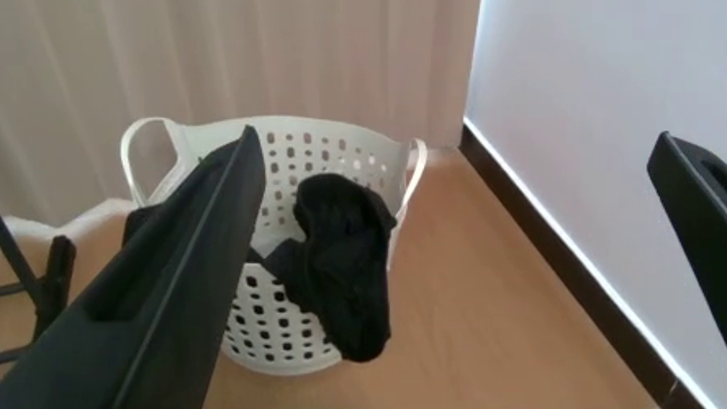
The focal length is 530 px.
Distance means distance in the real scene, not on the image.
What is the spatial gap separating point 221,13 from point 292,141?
0.885ft

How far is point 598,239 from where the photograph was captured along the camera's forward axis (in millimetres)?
966

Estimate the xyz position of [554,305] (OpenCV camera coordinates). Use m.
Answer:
(0.388, 0.204, 1.053)

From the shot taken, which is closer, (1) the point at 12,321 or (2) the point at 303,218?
(2) the point at 303,218

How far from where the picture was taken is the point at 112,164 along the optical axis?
119.3cm

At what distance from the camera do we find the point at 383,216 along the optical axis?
2.286ft

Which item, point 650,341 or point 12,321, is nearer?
point 650,341

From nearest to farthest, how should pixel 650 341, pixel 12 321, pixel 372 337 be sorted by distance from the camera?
1. pixel 372 337
2. pixel 650 341
3. pixel 12 321

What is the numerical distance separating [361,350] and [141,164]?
2.365 feet

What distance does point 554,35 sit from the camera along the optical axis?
953 millimetres

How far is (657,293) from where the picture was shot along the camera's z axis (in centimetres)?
84.6

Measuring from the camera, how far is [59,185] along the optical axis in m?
1.167

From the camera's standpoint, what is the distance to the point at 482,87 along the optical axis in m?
1.252

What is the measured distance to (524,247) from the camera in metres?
1.172

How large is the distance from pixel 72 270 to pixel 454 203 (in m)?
0.831

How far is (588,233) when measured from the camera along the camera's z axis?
0.989 meters

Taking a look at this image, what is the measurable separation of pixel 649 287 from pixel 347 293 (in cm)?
53.4

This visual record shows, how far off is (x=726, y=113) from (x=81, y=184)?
121.7cm

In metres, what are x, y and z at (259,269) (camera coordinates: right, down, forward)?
(-0.133, 0.084, 0.724)

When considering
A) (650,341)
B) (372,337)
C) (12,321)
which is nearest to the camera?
(372,337)

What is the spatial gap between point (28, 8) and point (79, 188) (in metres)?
0.390

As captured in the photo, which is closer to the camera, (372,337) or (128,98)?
(372,337)

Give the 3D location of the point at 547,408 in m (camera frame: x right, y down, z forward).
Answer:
(0.316, 0.347, 0.893)
